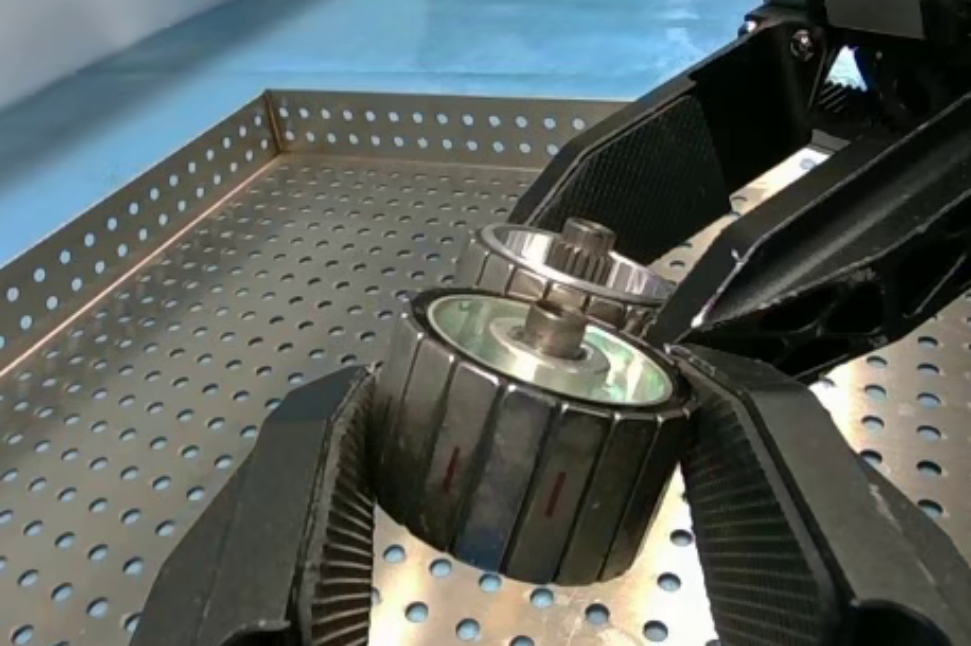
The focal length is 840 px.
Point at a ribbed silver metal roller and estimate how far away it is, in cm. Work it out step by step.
Position in the image: (528, 433)
Endpoints: (377, 391), (666, 483)
Span in the image = √((666 − 377)² + (483 − 391)²) = 303 px
Physical span ≈ 3.2 cm
Distance = focal length × physical span ÷ span in the image = 840 × 3.2 ÷ 303 = 8.9 cm
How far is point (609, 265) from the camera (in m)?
0.10
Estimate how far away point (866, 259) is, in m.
0.10
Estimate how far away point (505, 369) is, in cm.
8.7
